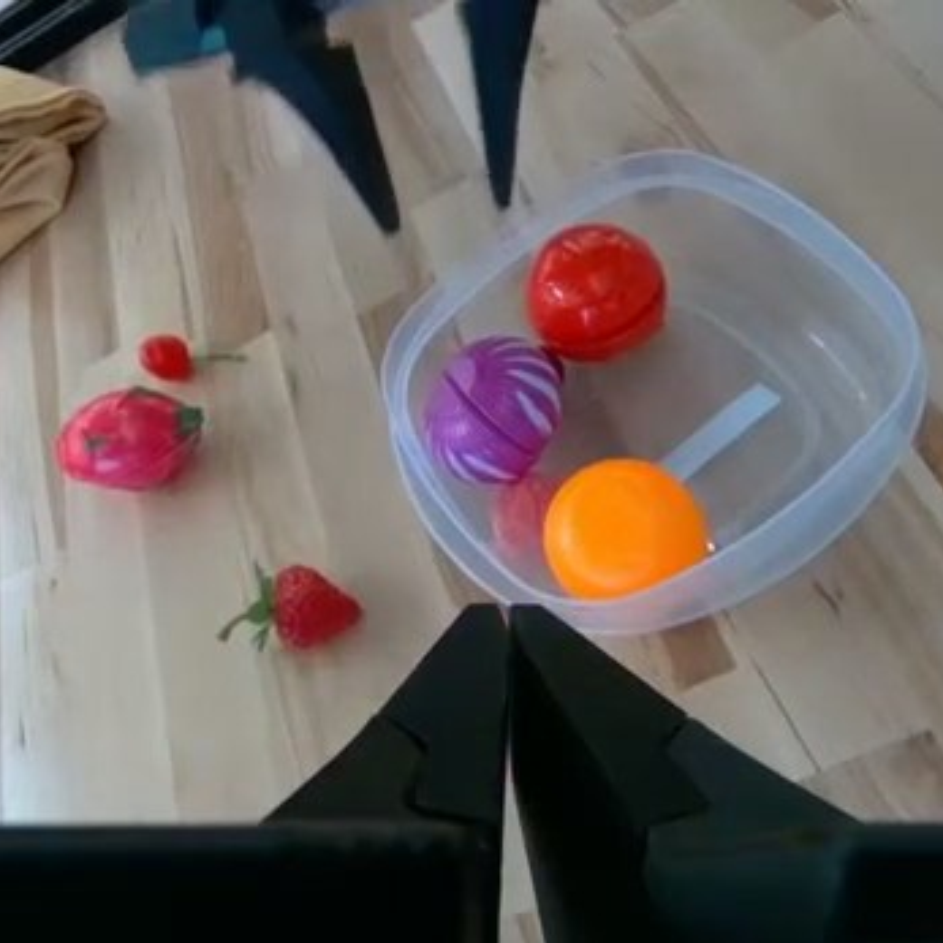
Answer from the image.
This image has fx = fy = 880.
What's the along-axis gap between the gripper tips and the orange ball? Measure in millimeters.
159 millimeters.
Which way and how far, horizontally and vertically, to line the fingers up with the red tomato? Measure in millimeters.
Right: 47 millimeters, up: 17 millimeters.
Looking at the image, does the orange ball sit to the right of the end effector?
Yes.
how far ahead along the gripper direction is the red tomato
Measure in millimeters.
228 millimeters.
